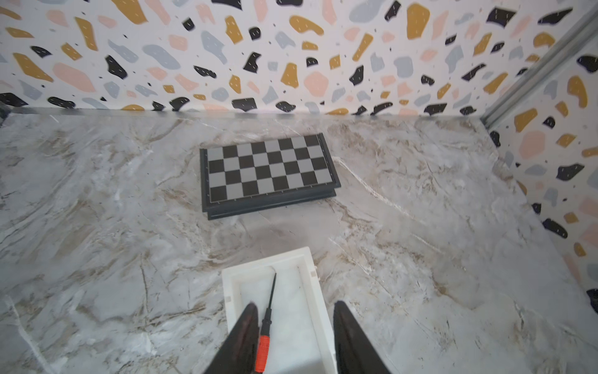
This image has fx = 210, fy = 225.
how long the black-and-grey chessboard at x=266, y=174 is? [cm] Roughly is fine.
24 centimetres.
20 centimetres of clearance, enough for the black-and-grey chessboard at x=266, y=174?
Yep.
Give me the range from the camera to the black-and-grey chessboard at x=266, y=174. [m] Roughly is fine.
0.38 metres.
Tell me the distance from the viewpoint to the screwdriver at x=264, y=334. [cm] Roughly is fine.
29 centimetres.
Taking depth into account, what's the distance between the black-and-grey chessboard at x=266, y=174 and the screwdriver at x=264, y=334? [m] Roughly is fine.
0.23 metres.
